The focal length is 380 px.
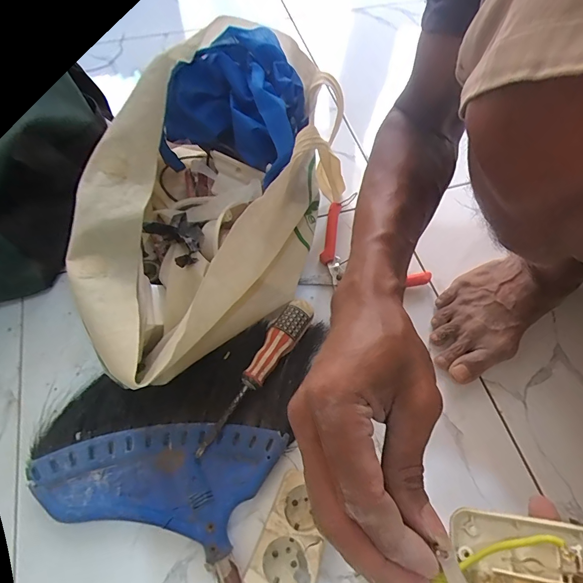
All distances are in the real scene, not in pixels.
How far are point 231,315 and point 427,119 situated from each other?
267mm

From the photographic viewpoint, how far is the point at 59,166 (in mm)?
422

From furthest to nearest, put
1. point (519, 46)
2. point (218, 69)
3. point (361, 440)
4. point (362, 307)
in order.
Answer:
point (218, 69) → point (362, 307) → point (361, 440) → point (519, 46)

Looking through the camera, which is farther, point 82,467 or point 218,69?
point 218,69

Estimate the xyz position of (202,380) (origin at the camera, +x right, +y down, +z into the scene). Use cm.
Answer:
(-9.9, 9.9, 42.0)

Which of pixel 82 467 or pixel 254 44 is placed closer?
pixel 82 467

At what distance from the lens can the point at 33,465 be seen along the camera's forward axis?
1.198 ft

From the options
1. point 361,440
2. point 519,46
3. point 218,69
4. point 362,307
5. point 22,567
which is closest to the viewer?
point 519,46

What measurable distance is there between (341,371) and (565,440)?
15.57 inches

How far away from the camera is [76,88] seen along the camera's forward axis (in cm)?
48.2

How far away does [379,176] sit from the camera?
1.047ft

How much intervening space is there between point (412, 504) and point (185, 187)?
1.552 ft

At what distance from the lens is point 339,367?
177mm

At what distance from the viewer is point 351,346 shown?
18.9 cm

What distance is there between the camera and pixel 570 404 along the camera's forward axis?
1.421 feet

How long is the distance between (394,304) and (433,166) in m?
0.167

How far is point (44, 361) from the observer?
42.4 centimetres

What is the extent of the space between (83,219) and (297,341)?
0.246 metres

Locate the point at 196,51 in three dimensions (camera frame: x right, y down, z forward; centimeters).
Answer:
(-10.1, -25.6, 40.3)

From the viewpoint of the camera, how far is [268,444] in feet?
1.254

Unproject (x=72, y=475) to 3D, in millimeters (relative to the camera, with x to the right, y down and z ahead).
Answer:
(-210, 177, 364)

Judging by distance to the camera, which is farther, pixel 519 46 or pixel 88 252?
pixel 88 252

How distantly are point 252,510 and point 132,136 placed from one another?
1.271 feet
